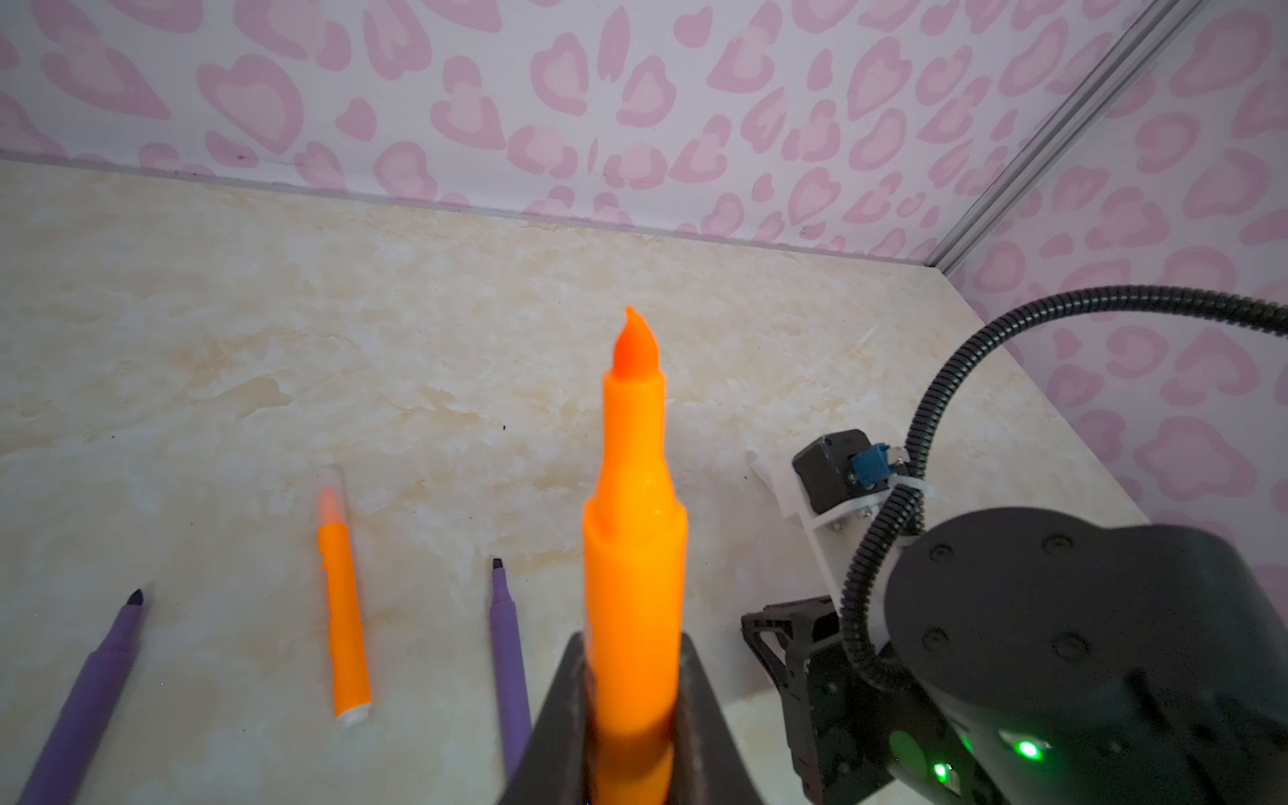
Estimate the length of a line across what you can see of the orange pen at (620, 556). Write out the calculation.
Actual size ≈ 1.4 cm
Edges: (584, 556), (684, 556)
Size in the image = 684 − 584 = 100 px
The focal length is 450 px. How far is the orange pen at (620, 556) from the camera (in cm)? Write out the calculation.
Distance = focal length × actual size ÷ size in the image = 450 × 1.4 ÷ 100 = 6.3 cm
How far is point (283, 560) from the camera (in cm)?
25.5
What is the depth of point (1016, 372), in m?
0.596
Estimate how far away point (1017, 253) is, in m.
0.658
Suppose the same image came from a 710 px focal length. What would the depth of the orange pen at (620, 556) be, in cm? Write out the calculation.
Distance = focal length × actual size ÷ size in the image = 710 × 1.4 ÷ 100 = 9.9 cm
